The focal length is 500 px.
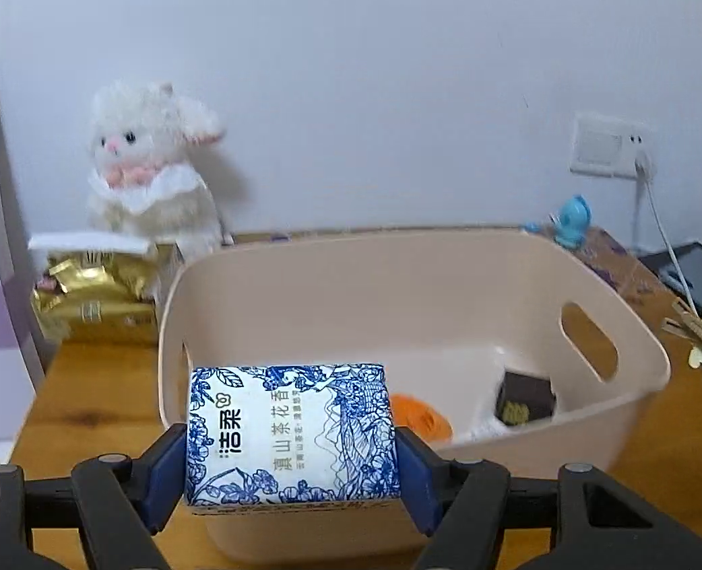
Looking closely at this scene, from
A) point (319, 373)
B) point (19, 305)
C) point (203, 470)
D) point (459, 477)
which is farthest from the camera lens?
point (19, 305)

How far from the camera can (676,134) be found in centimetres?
69.5

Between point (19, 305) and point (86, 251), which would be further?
point (19, 305)

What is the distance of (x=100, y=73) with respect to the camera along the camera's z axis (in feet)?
1.70

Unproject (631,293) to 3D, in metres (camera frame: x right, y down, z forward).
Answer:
(0.357, 0.006, 0.568)

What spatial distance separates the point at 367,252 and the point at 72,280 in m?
0.28

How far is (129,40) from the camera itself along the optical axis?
508 millimetres

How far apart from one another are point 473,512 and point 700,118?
91.0 centimetres

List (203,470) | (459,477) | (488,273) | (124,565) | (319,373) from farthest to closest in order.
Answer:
1. (488,273)
2. (319,373)
3. (203,470)
4. (459,477)
5. (124,565)

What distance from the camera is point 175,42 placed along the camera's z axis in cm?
52.3

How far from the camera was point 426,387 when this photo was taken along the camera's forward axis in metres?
0.41

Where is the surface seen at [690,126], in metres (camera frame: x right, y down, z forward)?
(0.590, -0.277, 0.689)

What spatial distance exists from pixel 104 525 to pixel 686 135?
3.060 feet

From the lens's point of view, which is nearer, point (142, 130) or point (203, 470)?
point (203, 470)

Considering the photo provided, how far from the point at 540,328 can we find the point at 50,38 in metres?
0.63

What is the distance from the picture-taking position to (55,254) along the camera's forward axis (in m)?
0.44

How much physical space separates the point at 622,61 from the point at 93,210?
29.18 inches

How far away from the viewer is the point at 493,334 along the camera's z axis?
445 millimetres

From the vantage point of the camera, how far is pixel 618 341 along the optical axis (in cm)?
31.8

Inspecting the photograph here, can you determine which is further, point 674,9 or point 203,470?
point 674,9

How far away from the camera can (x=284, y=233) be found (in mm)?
667

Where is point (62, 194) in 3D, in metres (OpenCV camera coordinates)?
(-0.378, -0.127, 0.584)

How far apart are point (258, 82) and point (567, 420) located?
0.51 meters
